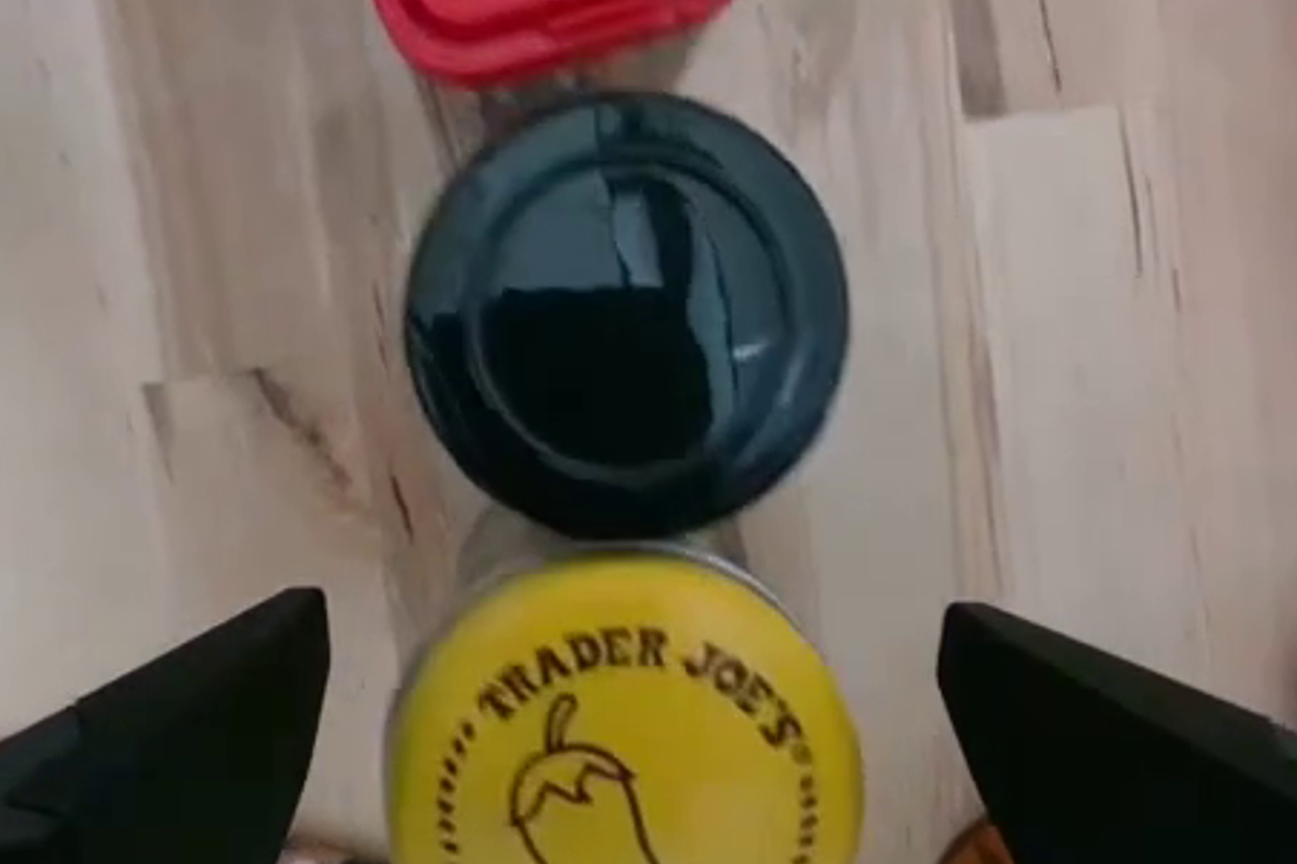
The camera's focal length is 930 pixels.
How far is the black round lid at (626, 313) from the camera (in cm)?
9.1
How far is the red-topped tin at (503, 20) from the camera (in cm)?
11.6
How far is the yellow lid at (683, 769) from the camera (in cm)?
9.3
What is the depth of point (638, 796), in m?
0.09
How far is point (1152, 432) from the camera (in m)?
0.20
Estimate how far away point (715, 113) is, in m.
0.09
